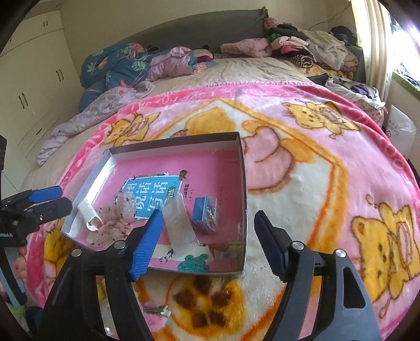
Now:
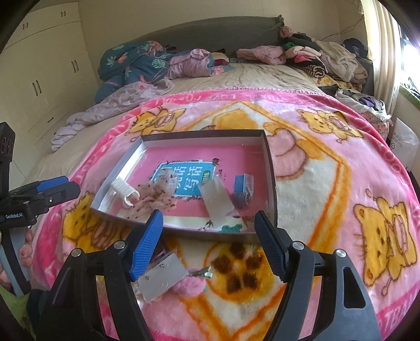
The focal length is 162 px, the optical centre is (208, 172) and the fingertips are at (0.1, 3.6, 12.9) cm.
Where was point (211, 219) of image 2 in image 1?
[173, 248]
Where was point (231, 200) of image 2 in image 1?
[192, 227]
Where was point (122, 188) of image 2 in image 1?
[85, 212]
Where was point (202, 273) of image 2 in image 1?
[158, 311]
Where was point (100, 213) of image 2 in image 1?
[69, 238]
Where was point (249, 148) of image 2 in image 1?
[222, 155]
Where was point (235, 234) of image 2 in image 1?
[199, 267]
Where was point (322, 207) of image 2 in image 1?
[311, 227]
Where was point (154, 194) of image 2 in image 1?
[115, 218]
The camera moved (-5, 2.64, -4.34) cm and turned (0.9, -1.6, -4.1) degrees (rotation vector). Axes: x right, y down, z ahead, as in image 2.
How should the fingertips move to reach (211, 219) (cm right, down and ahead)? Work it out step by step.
Match in image 1: (173, 248)
Lens distortion: too large to triangulate
Depth by eye ≈ 22.6 cm
Right of the camera ≈ 0.4 cm
Down from the camera ≈ 6.8 cm
Offset = (right, down, depth) − fingertips = (0.4, 6.8, 22.6) − (0.1, 3.6, 12.9) = (0.3, 3.2, 9.7) cm
Between the fingers? no
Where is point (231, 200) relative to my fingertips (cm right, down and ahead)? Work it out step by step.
Match in image 1: (192, 227)
Lens distortion: small
Corrected for the turn = (192, 227) rotated by (-0.9, 1.6, 4.1) degrees = (192, 229)
Parallax in x = 192 − 231 = -39 px
Pixels from centre = 192 − 208 = -16 px
Depth = (focal length × move right − pixels from centre × move ahead) / parallax = (162 × (-5) − (-16) × (-4.34)) / (-39) = (-810 − 69.44) / (-39) = -879.44 / (-39) = 22.5 cm
Right of the camera = (x − centre x) × depth / focal length = (231 − 208) × 22.5 / 162 = 3.2 cm
Down from the camera = (y − centre y) × depth / focal length = (200 − 172) × 22.5 / 162 = 3.9 cm
Offset = (right, down, depth) − fingertips = (3.2, 3.9, 22.5) − (0.1, 3.6, 12.9) = (3.1, 0.3, 9.6) cm
Between the fingers? no
